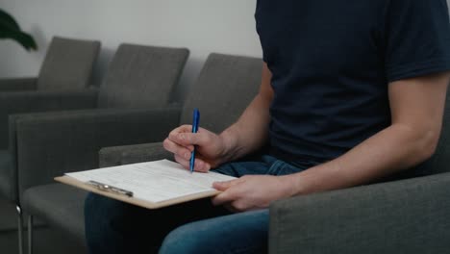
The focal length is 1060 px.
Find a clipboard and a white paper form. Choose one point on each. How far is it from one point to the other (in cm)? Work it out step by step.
Clipboard: at (132, 199), depth: about 184.1 cm
White paper form: at (152, 179), depth: about 199.6 cm
Gap across the image: about 3.7 cm
Depth gap = 199.6 - 184.1 = 15.5 cm
Total distance = sqrt(gap across the image^2 + depth gap^2) = sqrt(3.7^2 + 15.5^2) = 15.9 cm
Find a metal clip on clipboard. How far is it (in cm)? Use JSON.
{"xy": [110, 189], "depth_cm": 189.1}
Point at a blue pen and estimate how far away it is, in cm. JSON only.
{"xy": [194, 131], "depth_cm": 218.1}
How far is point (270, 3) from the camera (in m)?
2.204
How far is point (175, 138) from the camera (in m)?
2.153
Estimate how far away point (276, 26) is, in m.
2.173
